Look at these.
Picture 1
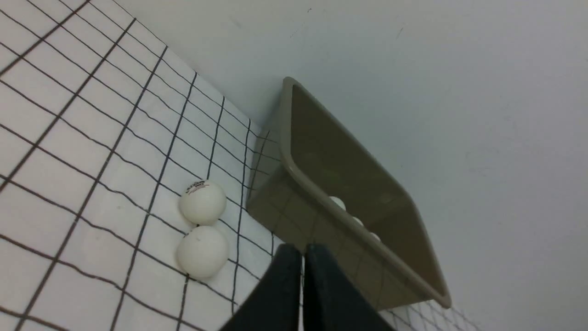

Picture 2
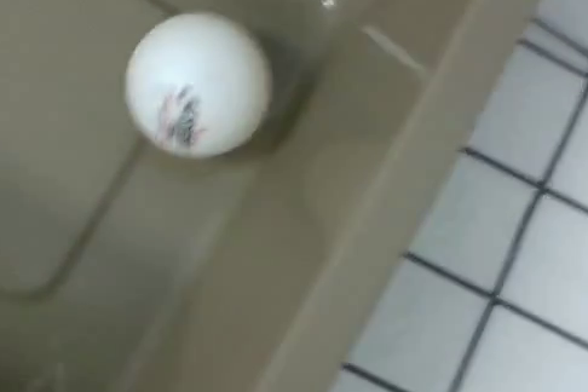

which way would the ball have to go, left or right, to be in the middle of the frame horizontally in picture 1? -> Right
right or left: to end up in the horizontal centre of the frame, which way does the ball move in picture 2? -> Right
